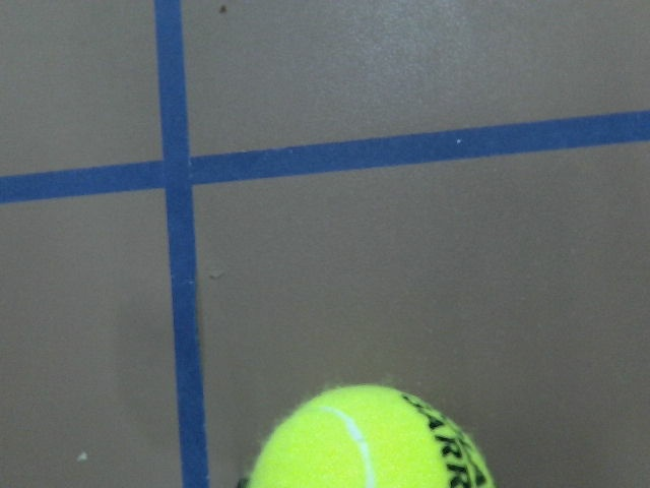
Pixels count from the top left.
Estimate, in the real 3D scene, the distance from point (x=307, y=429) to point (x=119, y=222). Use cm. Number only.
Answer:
11.7
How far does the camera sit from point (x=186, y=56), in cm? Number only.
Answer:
19.0
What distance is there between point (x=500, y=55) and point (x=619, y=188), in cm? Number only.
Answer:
6.6
